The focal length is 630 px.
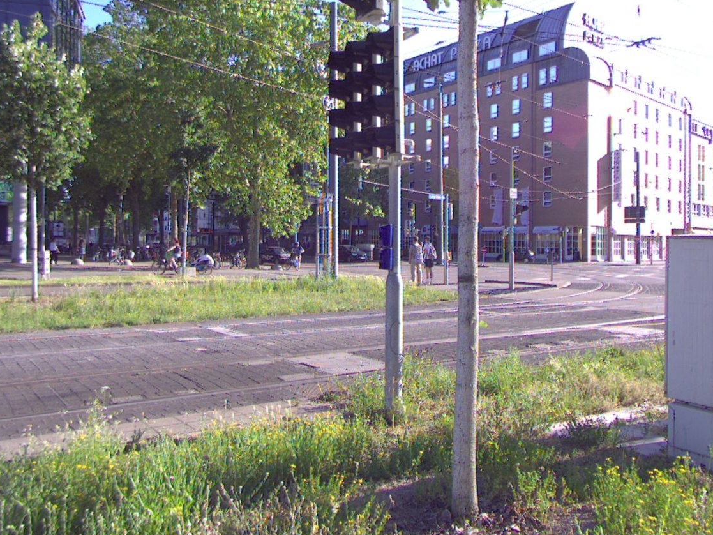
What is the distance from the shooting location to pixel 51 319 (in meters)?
11.5

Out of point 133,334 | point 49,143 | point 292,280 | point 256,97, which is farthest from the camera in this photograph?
point 256,97

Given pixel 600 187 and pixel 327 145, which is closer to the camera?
pixel 327 145

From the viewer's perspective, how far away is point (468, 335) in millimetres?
10876

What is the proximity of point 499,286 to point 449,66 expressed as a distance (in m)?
19.1

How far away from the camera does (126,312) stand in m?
12.2

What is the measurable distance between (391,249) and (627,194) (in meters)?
80.5

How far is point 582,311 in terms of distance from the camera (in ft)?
49.2

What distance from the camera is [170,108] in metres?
31.7

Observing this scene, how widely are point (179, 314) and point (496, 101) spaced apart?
72097 mm

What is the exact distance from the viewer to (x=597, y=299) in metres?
18.1

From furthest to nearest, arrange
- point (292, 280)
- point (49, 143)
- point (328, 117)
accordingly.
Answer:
point (292, 280), point (49, 143), point (328, 117)

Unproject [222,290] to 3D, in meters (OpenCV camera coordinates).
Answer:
(-3.84, 0.61, 17.82)

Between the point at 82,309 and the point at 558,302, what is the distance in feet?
38.9

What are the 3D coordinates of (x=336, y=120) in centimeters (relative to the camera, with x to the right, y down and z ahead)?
(-20, -137, 603)

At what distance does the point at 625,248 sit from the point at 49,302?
76.2m

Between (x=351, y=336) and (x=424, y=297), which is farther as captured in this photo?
(x=424, y=297)

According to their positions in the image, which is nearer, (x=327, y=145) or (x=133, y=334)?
(x=327, y=145)

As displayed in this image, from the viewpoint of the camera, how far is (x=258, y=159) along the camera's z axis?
38820 mm

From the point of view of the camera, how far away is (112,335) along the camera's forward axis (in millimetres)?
10217

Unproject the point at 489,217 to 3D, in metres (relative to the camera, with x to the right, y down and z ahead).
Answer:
(15.38, -5.66, 74.12)

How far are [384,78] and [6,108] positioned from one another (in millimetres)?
11685

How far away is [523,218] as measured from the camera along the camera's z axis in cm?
7072
